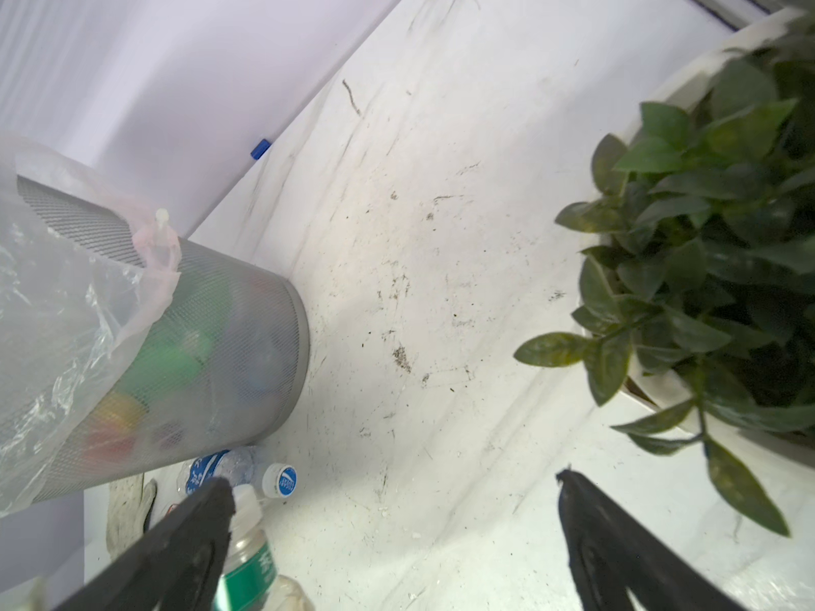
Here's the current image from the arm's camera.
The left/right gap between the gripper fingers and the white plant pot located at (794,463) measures 12.8 cm to the right.
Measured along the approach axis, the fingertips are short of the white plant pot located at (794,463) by 1.1 cm.
